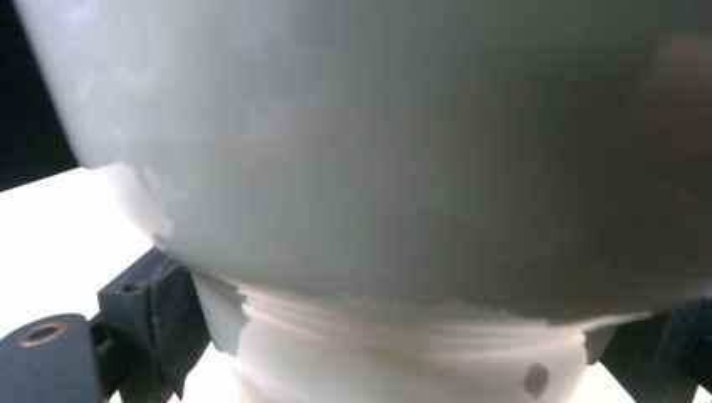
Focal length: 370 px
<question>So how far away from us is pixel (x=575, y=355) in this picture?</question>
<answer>It's 0.069 m away.</answer>
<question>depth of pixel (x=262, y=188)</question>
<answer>About 0.052 m from the camera.</answer>
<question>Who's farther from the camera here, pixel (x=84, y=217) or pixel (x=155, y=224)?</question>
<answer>pixel (x=84, y=217)</answer>
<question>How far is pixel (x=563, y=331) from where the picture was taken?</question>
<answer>Roughly 0.062 m from the viewpoint.</answer>
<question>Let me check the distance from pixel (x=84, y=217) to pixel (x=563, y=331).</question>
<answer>Around 0.435 m, point to point.</answer>
